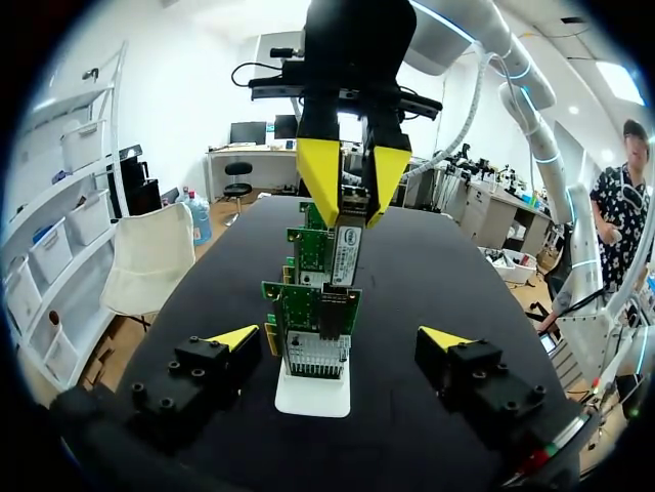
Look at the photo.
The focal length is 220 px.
Camera-to-point at (218, 229) range? Answer: 6.6 ft
what is distance of the point at (277, 175) to the camera Answer: 9.5 ft
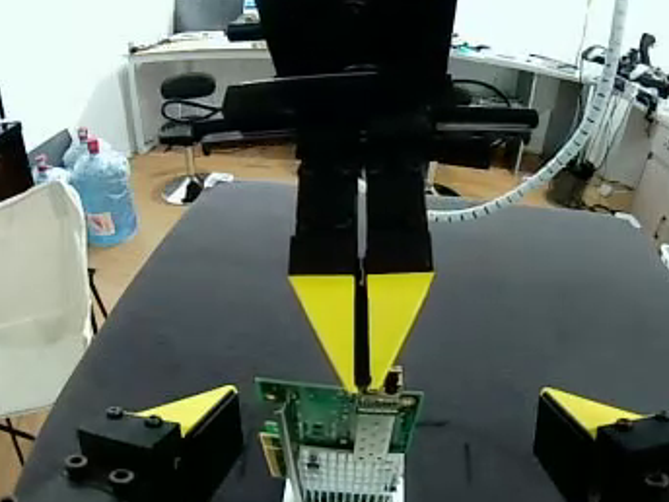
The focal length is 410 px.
Camera-to-point at (633, 111) range? Answer: 5.9 ft
what is distance of the point at (434, 209) to the camera Answer: 1.8 ft
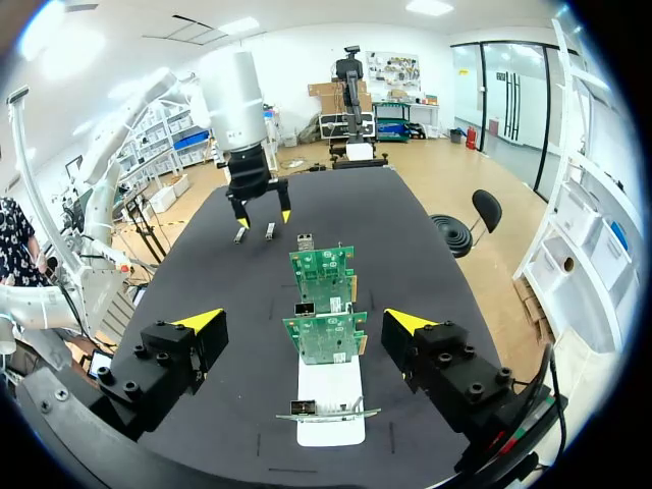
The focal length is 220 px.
Camera-to-point at (406, 272) range? Answer: 1.2 ft
what is distance of the point at (425, 172) to the camera Answer: 7.6 ft
